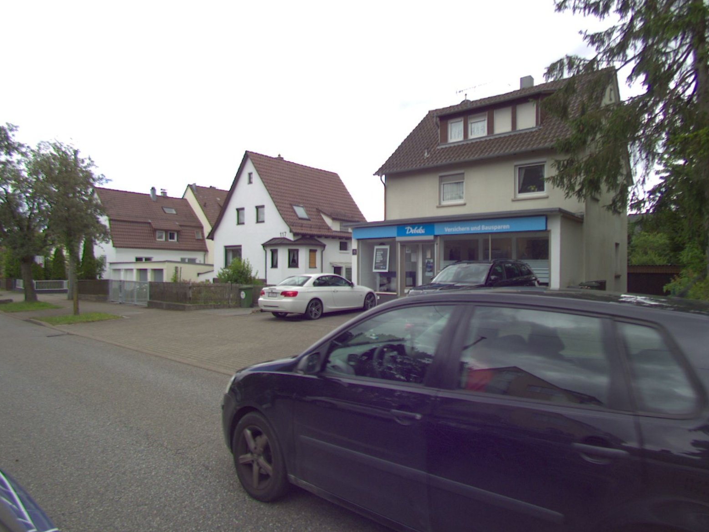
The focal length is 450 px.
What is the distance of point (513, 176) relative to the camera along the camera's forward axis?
16736 mm

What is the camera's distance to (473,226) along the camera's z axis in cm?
1492

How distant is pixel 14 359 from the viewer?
29.0 feet

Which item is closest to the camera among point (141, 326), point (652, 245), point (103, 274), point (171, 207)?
point (141, 326)

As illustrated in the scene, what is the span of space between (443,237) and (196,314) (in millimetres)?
9492

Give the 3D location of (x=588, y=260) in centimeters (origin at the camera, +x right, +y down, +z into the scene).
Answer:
(810, -20, 1533)

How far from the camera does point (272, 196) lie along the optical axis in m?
30.0

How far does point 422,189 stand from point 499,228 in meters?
5.59

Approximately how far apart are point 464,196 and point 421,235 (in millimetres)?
3089

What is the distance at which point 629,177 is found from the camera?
36.4 feet

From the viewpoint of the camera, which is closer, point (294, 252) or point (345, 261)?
point (294, 252)

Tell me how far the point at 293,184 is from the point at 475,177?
17820mm

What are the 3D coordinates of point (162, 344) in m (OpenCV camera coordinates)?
(-4.37, 1.73, 10.53)

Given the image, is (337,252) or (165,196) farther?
(165,196)

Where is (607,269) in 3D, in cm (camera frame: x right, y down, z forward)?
(1003, 12, 1761)

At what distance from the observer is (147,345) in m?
10.6

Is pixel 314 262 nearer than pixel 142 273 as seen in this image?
Yes

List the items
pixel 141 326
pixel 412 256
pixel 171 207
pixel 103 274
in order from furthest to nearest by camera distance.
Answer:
pixel 171 207 → pixel 103 274 → pixel 412 256 → pixel 141 326

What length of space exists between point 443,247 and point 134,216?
40840mm

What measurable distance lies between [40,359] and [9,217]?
761 inches

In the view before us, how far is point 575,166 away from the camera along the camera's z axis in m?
12.9

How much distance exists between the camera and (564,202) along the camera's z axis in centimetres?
1552

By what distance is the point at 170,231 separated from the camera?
48.9 m
